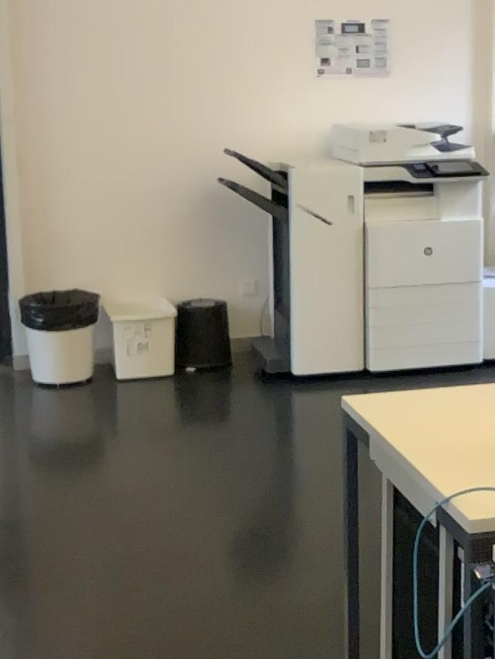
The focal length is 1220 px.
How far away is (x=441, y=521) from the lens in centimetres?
223

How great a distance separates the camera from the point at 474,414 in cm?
266

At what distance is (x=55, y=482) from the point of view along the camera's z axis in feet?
14.5

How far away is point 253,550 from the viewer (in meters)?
3.80

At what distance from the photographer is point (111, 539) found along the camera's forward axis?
3.92m

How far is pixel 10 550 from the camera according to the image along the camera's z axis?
12.6 feet

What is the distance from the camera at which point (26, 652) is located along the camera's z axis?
10.5 ft

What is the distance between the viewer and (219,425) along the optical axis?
5022mm
